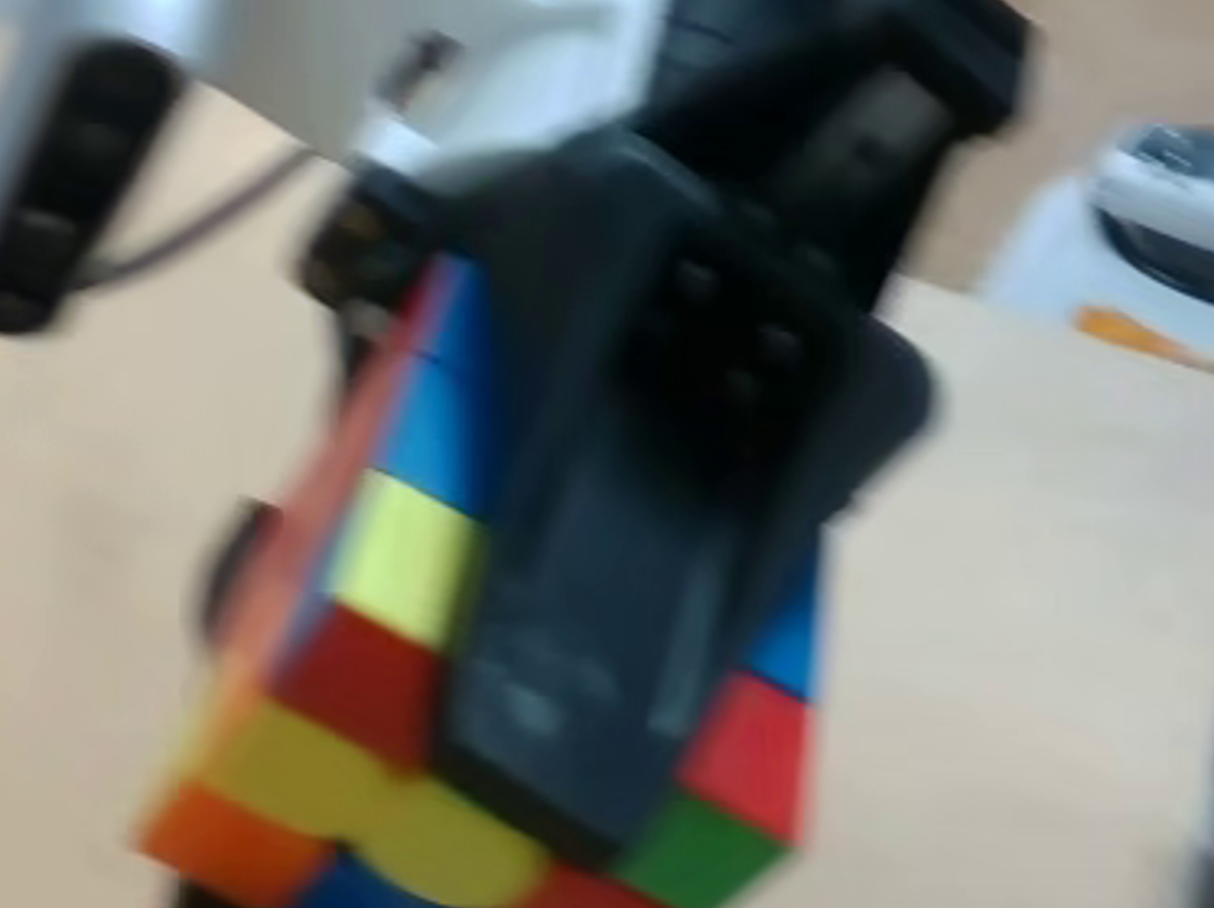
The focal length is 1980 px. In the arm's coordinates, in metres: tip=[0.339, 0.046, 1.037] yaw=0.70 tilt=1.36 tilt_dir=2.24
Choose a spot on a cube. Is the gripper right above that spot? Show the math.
Cube: pixel (353, 577)
Going straight down, the gripper lands: below the image
Error right in the image ≈ -0.022 m
Error up in the image ≈ 0.053 m
Image right, in the arm's axes = (cos(yaw), sin(yaw)) = (cos(0.70), sin(0.70)) = (0.765, 0.644)
Image up, in the arm's axes = (-sin(yaw), cos(yaw)) = (-0.644, 0.765)
Move = error right × image right + error up × image up = -0.022 × (0.765, 0.644) + 0.053 × (-0.644, 0.765) = (-0.051, 0.026) m
New position = tip + move = (0.339, 0.046) + (-0.051, 0.026) = (0.288, 0.072) m
Length of the move = √((-0.051)² + 0.026²) = 0.057 m
Lined up (within 0.02 m)? 0.057 ≥ 0.02, so no
